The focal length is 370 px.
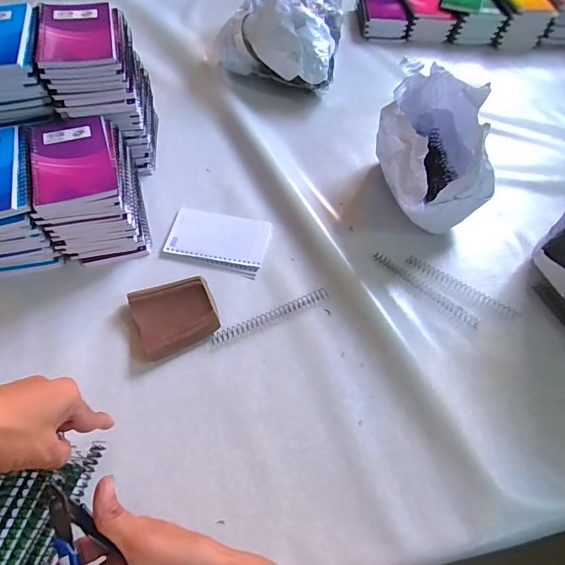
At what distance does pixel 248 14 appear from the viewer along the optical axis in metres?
0.639

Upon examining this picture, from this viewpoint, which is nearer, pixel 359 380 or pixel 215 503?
pixel 215 503

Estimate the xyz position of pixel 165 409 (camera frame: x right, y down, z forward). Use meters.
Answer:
(-0.123, 0.134, 0.393)

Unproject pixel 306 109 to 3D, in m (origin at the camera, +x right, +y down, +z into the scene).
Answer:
(0.043, -0.312, 0.677)

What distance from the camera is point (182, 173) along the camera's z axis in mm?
577

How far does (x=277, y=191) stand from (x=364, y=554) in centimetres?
44.8

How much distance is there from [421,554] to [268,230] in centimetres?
39.2

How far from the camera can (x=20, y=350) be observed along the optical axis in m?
0.414

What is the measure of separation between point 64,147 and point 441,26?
80.4 cm

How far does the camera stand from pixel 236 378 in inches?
16.33

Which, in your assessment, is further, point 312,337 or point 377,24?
point 377,24

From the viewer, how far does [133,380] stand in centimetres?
40.6

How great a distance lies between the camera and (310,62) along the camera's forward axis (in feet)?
2.093

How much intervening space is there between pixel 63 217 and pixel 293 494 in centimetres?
36.9

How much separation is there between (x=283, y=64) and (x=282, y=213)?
0.985 ft

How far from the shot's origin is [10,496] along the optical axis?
0.267 meters

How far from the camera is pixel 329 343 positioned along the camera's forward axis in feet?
1.445

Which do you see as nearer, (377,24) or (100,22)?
(100,22)

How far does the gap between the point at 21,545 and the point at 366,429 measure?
0.307m

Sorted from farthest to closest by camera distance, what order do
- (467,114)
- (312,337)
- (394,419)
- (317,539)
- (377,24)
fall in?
(377,24)
(467,114)
(312,337)
(394,419)
(317,539)

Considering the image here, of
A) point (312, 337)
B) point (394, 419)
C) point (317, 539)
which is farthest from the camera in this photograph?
point (312, 337)

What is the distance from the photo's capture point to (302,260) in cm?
49.6

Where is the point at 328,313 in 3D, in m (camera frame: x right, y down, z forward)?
(0.056, 0.038, 0.460)
